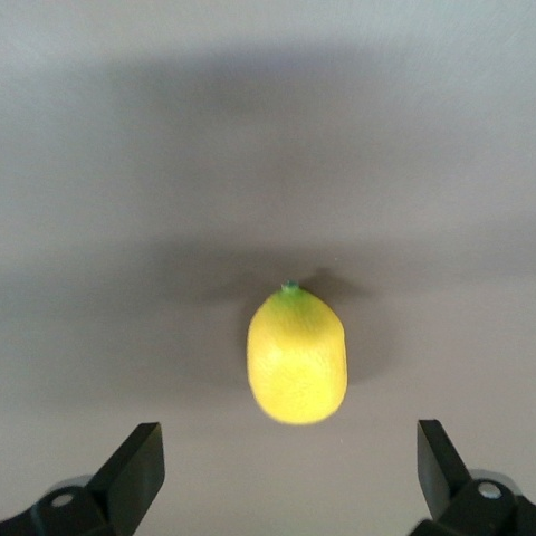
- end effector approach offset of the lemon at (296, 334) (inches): 3
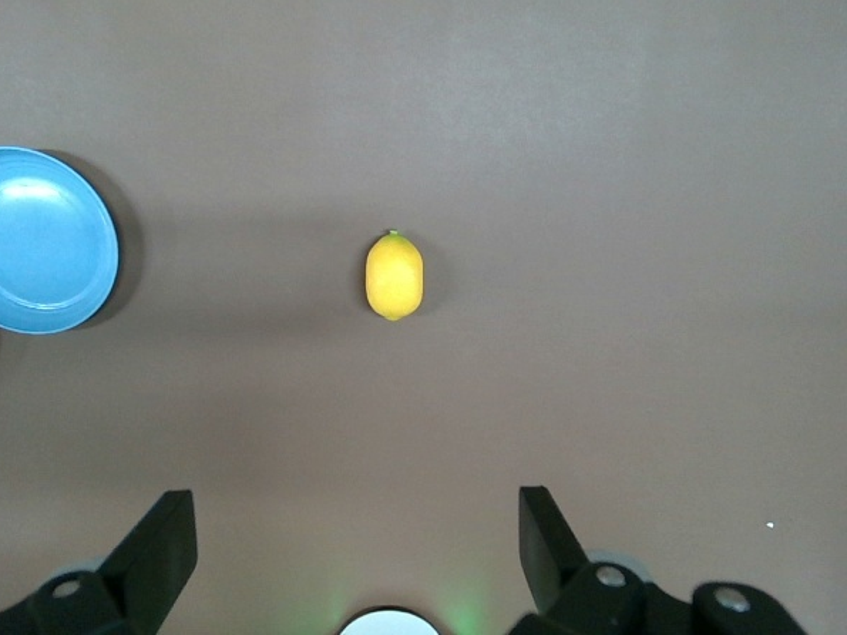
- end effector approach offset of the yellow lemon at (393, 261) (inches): 15
